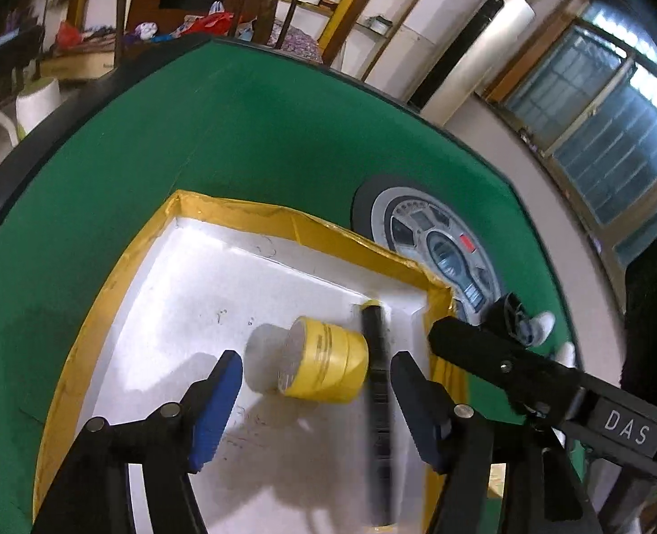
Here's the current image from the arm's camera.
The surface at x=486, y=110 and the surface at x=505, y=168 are 52.7 centimetres apart.
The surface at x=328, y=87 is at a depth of 40.1 centimetres.
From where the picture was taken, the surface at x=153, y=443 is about 5.2 centimetres away.
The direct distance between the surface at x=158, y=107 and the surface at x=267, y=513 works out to 33.7 centimetres.
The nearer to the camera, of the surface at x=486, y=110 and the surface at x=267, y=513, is the surface at x=267, y=513.
